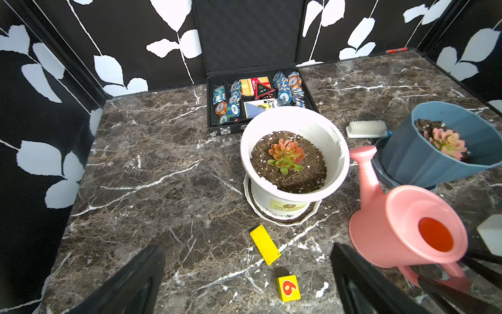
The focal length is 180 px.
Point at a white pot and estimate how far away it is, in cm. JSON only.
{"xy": [302, 121], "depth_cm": 32.3}
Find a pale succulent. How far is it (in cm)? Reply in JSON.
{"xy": [288, 155], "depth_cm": 29.7}
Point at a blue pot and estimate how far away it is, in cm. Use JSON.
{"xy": [415, 164], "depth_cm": 31.8}
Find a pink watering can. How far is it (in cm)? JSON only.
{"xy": [406, 229], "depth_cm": 22.6}
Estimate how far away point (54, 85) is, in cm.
43.2
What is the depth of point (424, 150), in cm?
29.4
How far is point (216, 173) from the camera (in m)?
0.410
